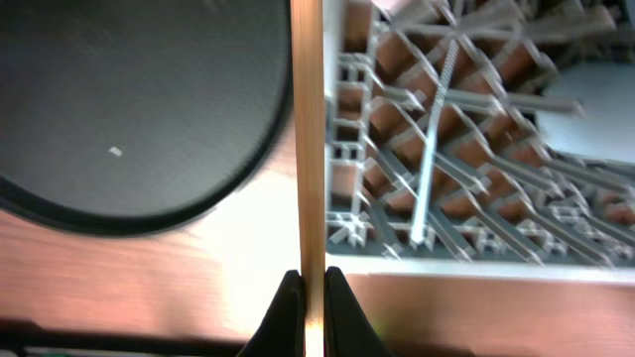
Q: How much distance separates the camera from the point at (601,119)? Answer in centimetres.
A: The estimated depth of the point at (601,119) from the camera is 21.4 centimetres.
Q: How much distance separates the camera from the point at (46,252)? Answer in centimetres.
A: The estimated depth of the point at (46,252) from the camera is 33.4 centimetres.
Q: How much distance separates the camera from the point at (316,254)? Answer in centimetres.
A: The estimated depth of the point at (316,254) from the camera is 8.6 centimetres.
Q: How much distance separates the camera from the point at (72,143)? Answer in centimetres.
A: The estimated depth of the point at (72,143) from the camera is 29.6 centimetres.
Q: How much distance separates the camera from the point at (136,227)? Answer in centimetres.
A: The estimated depth of the point at (136,227) from the camera is 31.2 centimetres.
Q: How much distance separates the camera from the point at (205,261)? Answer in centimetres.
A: The estimated depth of the point at (205,261) from the camera is 34.0 centimetres.
